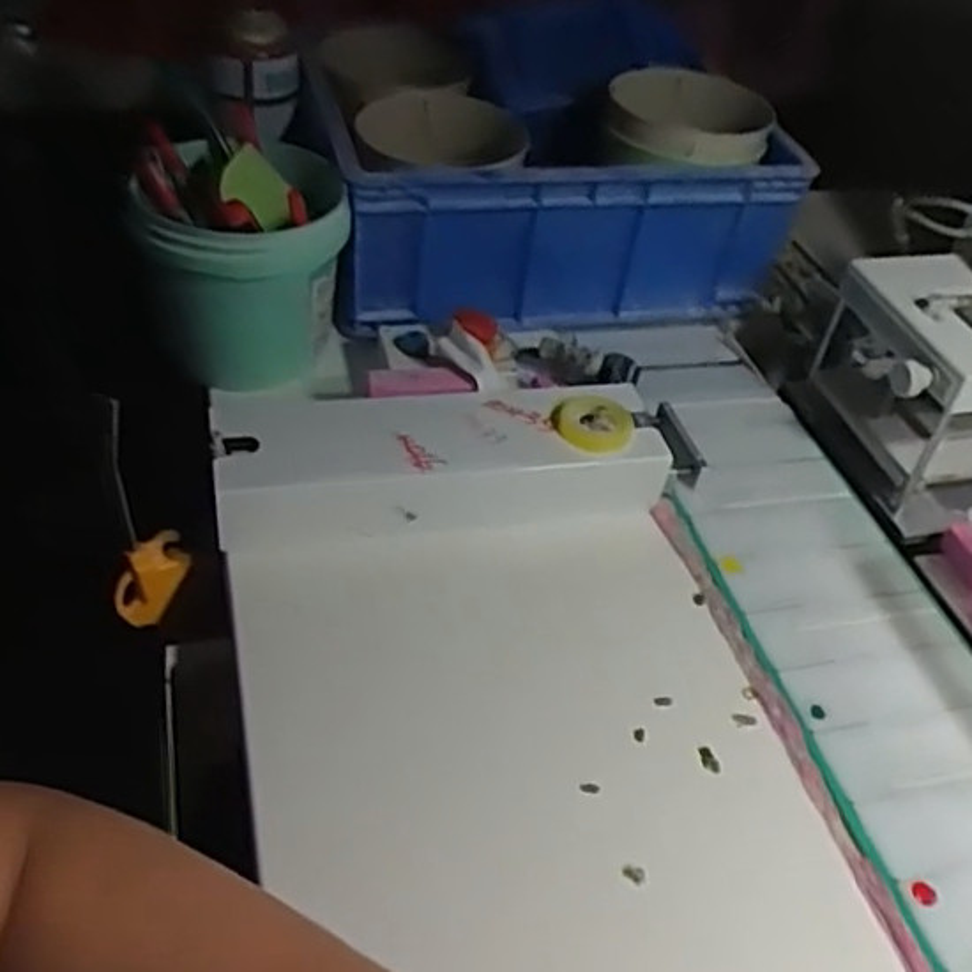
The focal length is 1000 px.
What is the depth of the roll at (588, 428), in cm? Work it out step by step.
Edge pixels: (551, 424), (635, 424)
True size ~ 4.8 cm
Apparent size = 635 - 551 = 84 px
Depth = focal length * true size / apparent size = 1000 * 4.8 / 84 = 57.1 cm
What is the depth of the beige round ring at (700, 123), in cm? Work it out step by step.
Edge pixels: (605, 109), (776, 120)
True size ~ 12.1 cm
Apparent size = sqrt((776 - 605)**2 + (120 - 109)**2) = 171 px
Depth = focal length * true size / apparent size = 1000 * 12.1 / 171 = 70.8 cm
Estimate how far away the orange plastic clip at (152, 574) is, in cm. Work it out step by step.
Edge pixels: (174, 531), (123, 621)
True size ~ 5.8 cm
Apparent size = sqrt((174 - 123)**2 + (621 - 531)**2) = 103 px
Depth = focal length * true size / apparent size = 1000 * 5.8 / 103 = 56.3 cm
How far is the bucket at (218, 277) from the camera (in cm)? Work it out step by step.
Edge pixels: (267, 145), (266, 390)
True size ~ 15.1 cm
Apparent size = sqrt((267 - 266)**2 + (390 - 145)**2) = 245 px
Depth = focal length * true size / apparent size = 1000 * 15.1 / 245 = 61.6 cm
